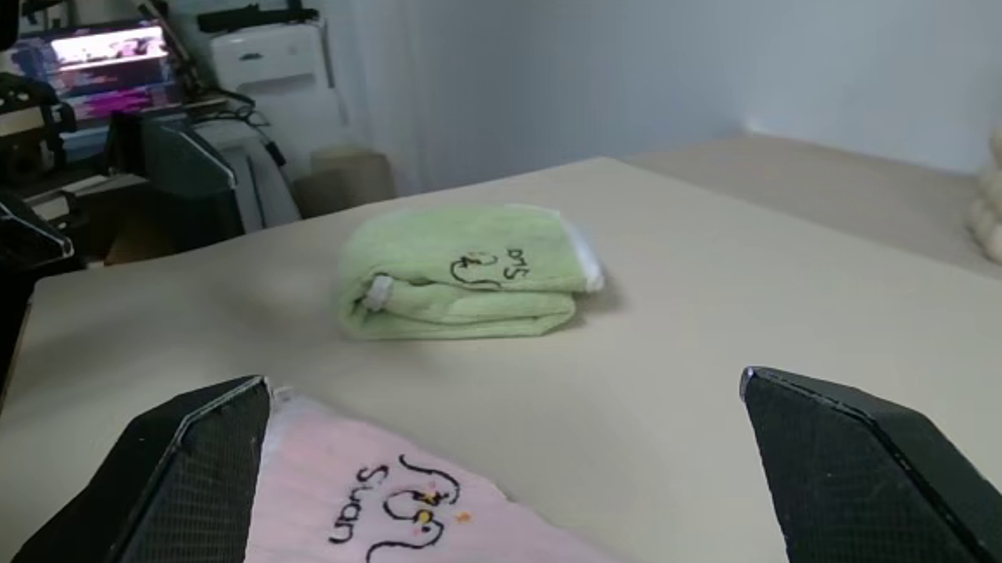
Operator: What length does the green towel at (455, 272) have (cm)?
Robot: About 16.6 cm.
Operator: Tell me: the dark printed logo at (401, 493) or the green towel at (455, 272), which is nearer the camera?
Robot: The dark printed logo is in front.
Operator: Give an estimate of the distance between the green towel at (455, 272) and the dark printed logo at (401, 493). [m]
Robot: Around 0.174 m, point to point.
